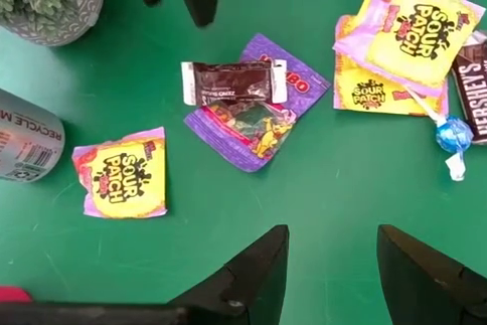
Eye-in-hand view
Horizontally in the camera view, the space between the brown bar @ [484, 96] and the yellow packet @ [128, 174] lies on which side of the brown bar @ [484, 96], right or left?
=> Left
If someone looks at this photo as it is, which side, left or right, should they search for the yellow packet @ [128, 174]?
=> Left
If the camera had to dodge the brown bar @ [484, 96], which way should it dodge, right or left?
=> Left
